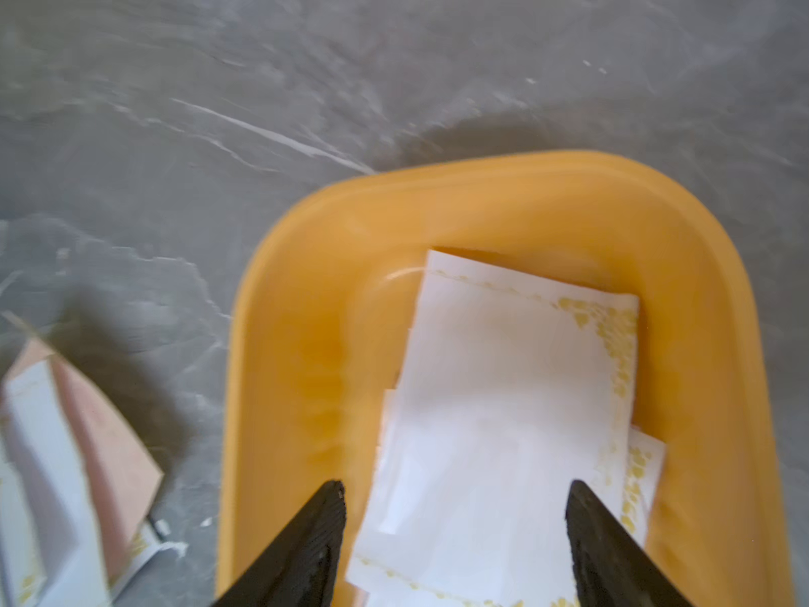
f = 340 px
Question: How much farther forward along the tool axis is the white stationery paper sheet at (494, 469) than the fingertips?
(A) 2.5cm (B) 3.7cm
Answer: (B) 3.7cm

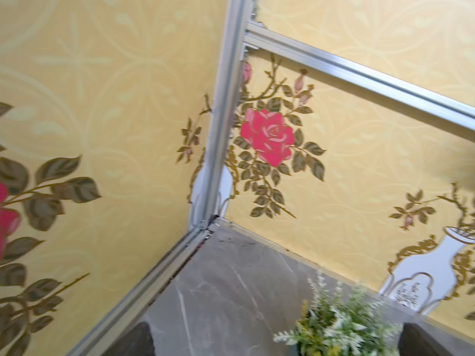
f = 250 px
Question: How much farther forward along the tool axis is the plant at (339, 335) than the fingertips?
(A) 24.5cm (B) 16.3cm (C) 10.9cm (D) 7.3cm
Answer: (C) 10.9cm

